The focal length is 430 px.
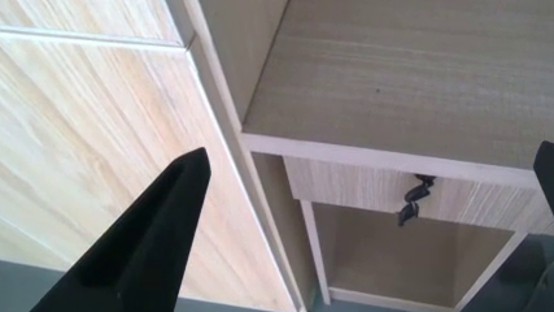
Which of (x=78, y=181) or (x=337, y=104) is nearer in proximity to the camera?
(x=337, y=104)

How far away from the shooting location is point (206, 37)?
26.5 cm

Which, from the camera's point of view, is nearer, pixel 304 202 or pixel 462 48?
pixel 462 48

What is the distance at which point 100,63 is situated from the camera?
0.285 m

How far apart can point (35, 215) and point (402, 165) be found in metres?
0.479

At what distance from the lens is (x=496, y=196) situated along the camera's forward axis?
1.115 ft

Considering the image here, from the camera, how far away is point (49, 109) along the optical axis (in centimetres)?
34.4

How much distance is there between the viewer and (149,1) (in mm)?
234

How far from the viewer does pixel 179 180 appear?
111 millimetres

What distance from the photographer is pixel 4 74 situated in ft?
1.046

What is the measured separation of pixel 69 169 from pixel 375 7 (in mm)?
334

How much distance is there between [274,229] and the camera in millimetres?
483

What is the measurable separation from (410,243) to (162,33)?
65.5 centimetres

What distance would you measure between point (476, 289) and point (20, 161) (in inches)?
23.15

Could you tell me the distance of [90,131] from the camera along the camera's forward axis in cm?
35.8

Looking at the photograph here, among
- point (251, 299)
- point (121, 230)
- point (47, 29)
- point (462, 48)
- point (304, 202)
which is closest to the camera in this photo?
point (121, 230)

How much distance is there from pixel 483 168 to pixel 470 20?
0.162 m

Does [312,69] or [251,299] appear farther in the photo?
[251,299]

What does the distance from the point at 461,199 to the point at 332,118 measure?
5.50 inches

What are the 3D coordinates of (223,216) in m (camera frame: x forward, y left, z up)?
(0.443, 0.054, -0.063)

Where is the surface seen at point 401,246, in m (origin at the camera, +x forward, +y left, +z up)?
(0.771, -0.236, -0.173)

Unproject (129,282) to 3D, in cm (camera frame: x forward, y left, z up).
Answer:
(8.4, 2.8, -2.5)

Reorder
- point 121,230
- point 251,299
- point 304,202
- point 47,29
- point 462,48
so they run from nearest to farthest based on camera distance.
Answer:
point 121,230, point 47,29, point 462,48, point 304,202, point 251,299
